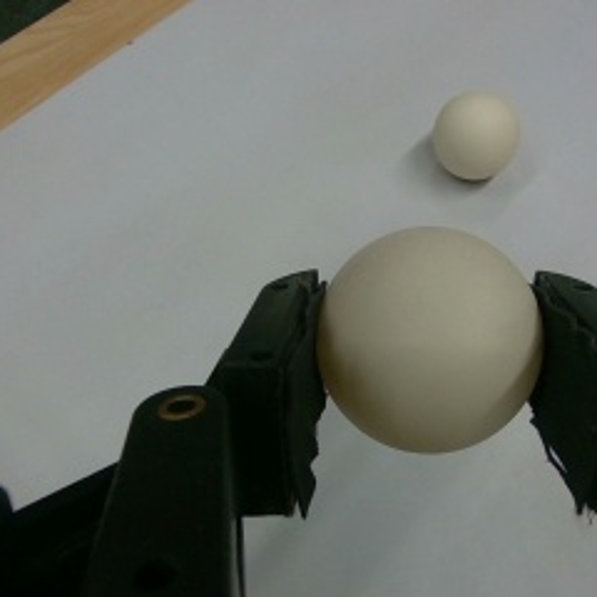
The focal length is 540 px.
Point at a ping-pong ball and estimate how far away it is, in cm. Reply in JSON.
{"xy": [429, 324], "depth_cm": 7.9}
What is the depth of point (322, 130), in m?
0.284
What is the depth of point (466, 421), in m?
0.084
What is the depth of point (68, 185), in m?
0.273
